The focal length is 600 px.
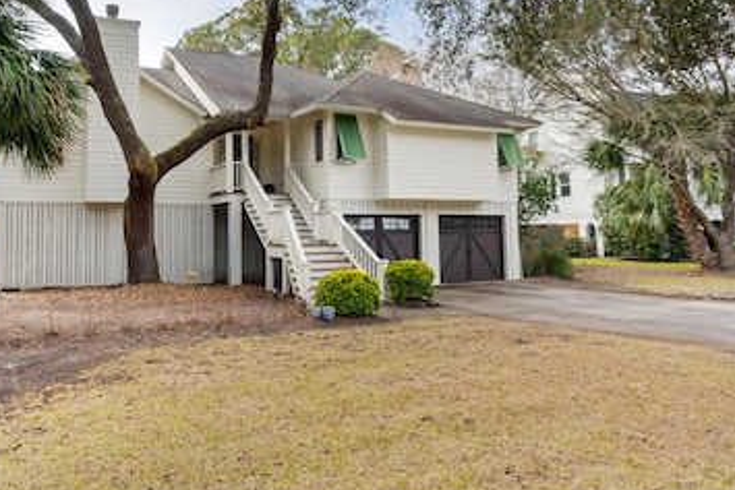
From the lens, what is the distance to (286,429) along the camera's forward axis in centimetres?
479

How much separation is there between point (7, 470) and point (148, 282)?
11.1 metres

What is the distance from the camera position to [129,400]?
215 inches

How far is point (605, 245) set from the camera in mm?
29248

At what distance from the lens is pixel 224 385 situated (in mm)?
6049

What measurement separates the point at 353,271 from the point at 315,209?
4.10 metres

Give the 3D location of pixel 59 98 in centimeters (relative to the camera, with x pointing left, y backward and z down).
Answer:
(436, -783, -207)

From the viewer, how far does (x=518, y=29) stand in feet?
37.2

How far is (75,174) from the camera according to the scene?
50.5 feet

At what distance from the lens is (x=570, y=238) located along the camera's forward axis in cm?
2934

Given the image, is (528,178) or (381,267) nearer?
(381,267)

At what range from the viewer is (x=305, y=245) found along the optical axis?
1384 centimetres

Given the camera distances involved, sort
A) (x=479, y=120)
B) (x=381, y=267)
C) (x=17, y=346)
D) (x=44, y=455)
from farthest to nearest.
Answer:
(x=479, y=120) > (x=381, y=267) > (x=17, y=346) > (x=44, y=455)

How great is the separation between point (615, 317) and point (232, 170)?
954 cm

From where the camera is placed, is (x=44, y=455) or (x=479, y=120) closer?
(x=44, y=455)

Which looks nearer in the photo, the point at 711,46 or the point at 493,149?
the point at 711,46

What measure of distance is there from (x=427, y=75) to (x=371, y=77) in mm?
4948

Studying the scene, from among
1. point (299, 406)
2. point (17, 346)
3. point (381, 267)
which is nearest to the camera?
point (299, 406)

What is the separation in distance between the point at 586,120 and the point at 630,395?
1666 centimetres

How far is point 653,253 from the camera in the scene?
87.8 feet

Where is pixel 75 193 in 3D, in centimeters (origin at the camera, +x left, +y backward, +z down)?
(798, -1540, -139)

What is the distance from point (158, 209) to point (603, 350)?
12.3 metres

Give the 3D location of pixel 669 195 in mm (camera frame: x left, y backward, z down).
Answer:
(-11242, -25015, -2010)
